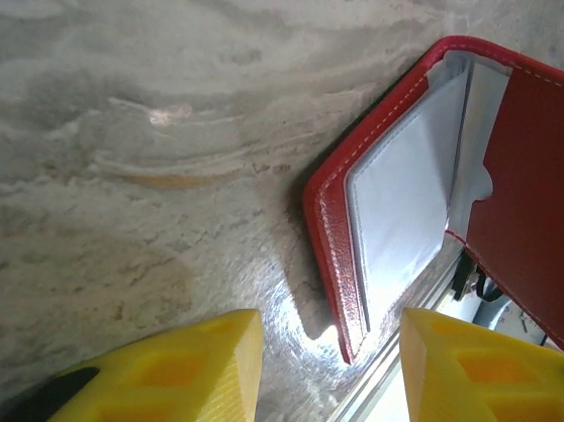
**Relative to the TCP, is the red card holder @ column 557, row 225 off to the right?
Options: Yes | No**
Yes

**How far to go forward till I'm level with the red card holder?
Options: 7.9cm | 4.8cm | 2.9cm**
4.8cm

